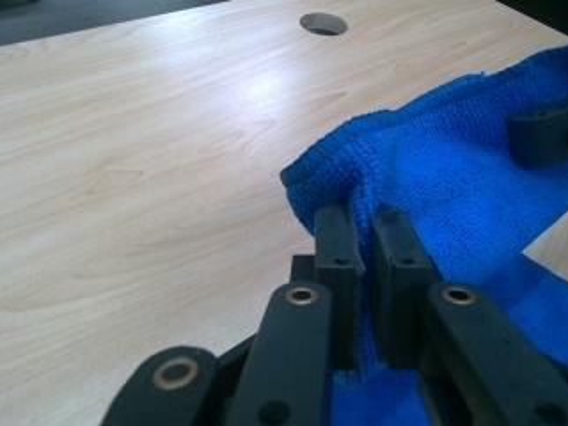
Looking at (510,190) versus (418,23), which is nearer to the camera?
(510,190)

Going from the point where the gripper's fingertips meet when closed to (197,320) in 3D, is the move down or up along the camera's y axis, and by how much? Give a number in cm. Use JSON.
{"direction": "down", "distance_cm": 4.4}

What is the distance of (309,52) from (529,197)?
10.46 inches

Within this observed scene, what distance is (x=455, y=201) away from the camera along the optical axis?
0.125 meters

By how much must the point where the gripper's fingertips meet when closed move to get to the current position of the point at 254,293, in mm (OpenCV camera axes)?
(-34, 34, 86)

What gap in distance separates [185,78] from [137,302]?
0.628ft

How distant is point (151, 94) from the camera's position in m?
0.297

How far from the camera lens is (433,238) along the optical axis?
116 millimetres

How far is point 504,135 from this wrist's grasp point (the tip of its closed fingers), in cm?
7.5

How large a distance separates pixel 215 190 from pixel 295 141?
0.231ft

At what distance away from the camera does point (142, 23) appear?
0.363 m

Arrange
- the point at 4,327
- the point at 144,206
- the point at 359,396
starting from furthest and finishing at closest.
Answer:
the point at 144,206 > the point at 4,327 > the point at 359,396

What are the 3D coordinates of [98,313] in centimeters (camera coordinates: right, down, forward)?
(-8.7, 4.7, 18.9)

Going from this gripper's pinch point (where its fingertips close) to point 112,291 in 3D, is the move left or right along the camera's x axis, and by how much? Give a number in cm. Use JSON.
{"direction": "left", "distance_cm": 10.3}

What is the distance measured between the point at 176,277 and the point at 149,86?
6.75 inches

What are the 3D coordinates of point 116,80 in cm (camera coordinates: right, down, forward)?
(-12.7, -10.1, 30.5)

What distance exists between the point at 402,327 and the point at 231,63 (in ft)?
1.011

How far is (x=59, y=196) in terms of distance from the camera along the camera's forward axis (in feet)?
0.760

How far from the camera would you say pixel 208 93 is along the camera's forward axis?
0.993 feet

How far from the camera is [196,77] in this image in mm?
315

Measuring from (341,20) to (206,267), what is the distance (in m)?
0.316

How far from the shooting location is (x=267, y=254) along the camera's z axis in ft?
0.699

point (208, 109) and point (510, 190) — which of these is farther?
point (208, 109)

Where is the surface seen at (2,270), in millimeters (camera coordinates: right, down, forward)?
(-137, 28, 201)

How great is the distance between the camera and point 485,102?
0.429 feet

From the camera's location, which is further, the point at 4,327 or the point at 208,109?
the point at 208,109

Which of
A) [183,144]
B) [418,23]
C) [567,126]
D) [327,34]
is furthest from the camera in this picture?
[418,23]
